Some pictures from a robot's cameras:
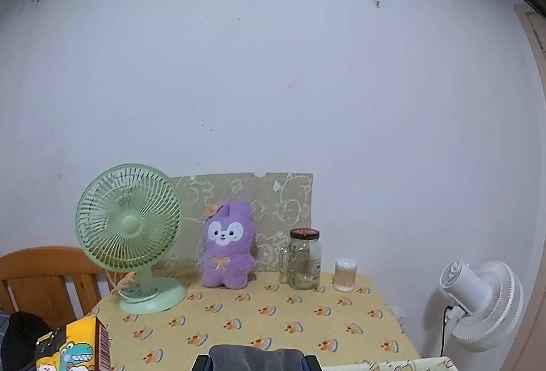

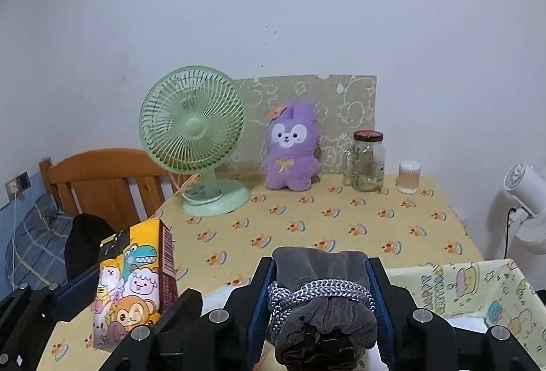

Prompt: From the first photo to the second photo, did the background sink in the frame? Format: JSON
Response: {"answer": "no"}

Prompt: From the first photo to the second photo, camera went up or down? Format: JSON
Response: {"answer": "down"}

